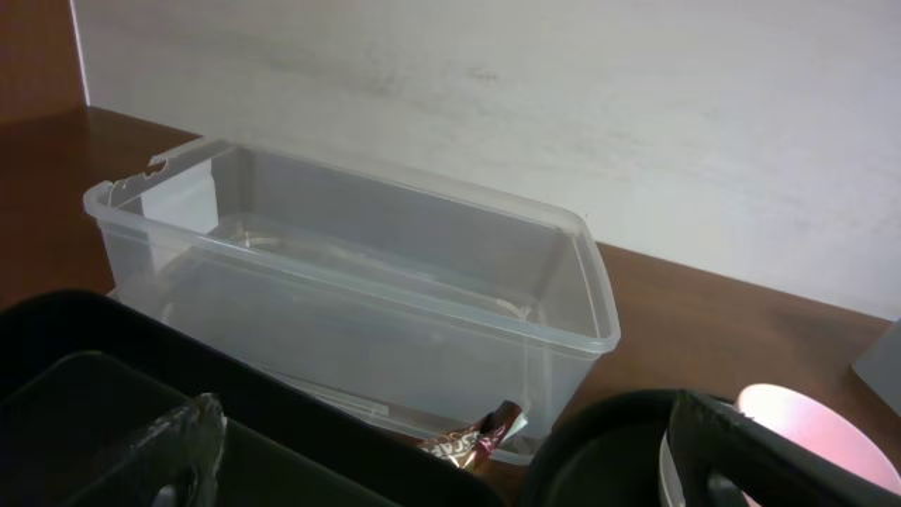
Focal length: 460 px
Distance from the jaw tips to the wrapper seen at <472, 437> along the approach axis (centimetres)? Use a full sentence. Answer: Ignoring sideways offset, the wrapper seen at <472, 437> is ahead of the fingertips along the gripper's pointing direction by 11.8cm.
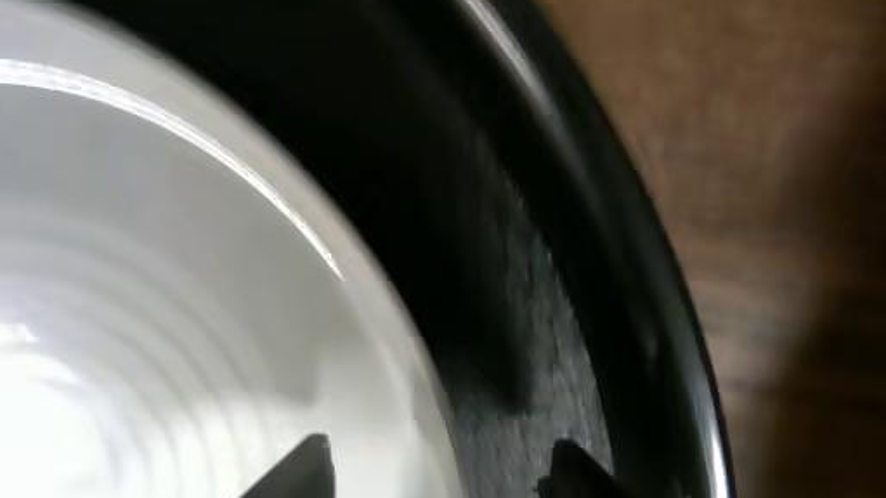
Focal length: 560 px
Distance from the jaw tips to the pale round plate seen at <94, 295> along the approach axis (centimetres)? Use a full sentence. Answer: Ignoring sideways offset, the pale round plate seen at <94, 295> is ahead of the fingertips along the gripper's pointing direction by 2.7cm.
